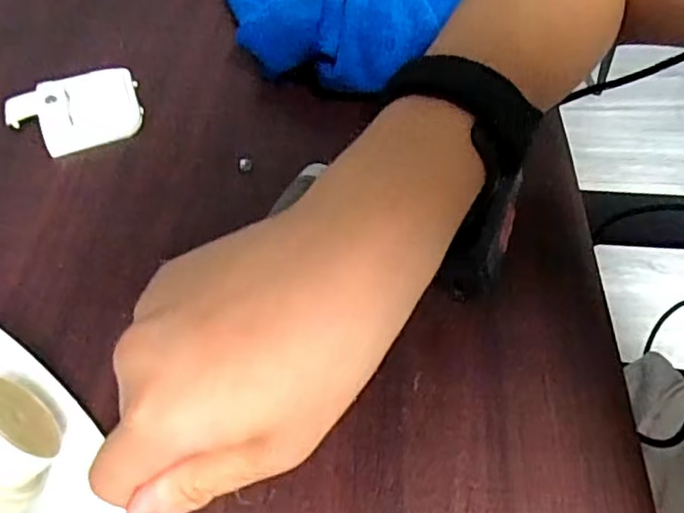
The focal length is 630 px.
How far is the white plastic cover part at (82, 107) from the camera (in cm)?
42.1
